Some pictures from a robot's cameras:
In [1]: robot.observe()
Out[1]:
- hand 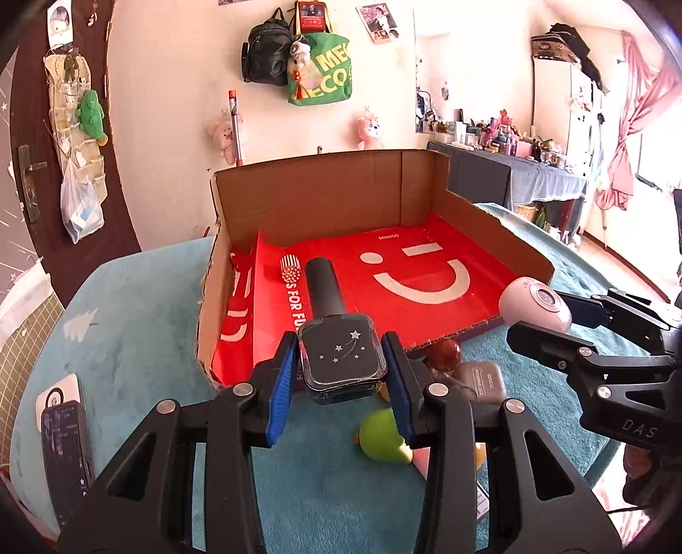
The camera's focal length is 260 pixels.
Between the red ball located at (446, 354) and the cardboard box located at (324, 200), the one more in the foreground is the red ball.
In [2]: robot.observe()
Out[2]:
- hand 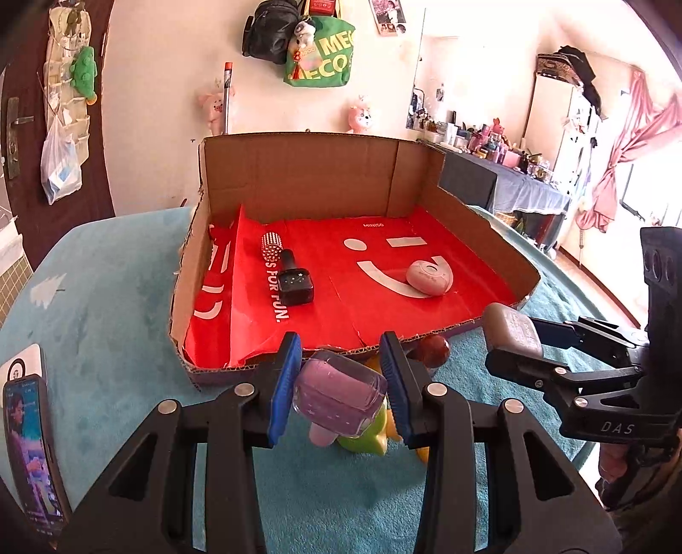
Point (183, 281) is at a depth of 183 mm.
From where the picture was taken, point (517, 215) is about 1818 mm away.
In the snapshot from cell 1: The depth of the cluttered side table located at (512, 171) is 945 mm.
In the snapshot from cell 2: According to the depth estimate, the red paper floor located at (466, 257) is 346 mm from the camera.
